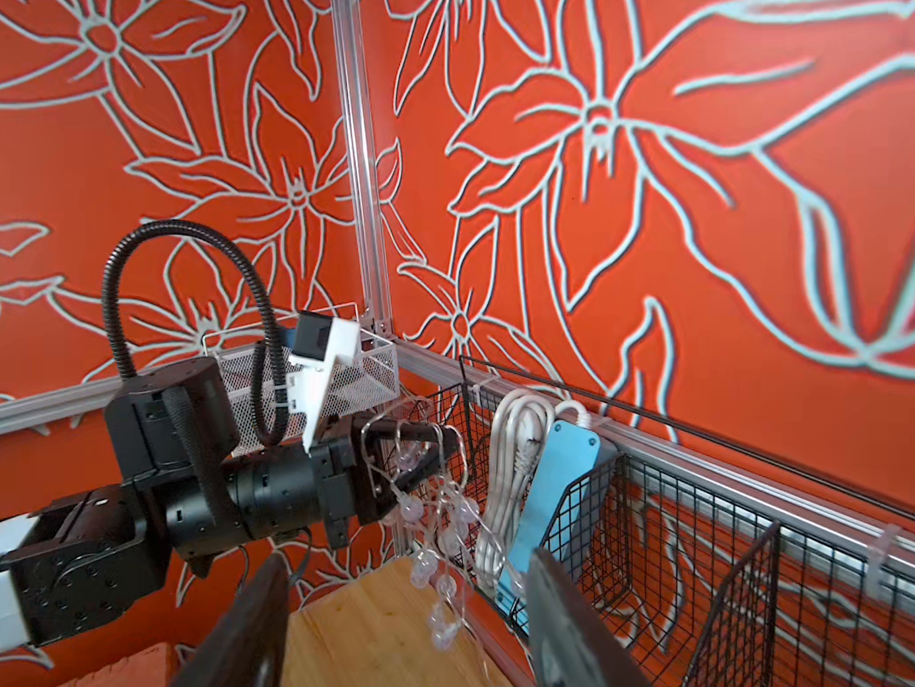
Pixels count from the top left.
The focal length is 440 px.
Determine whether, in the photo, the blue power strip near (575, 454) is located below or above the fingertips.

Above.

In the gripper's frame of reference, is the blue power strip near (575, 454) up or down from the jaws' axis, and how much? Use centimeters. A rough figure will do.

18 centimeters down.

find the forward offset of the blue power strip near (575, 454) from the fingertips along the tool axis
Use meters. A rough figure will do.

0.23 meters.

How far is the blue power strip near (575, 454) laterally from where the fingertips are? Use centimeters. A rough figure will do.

14 centimeters right.

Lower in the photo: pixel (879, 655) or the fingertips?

Pixel (879, 655).

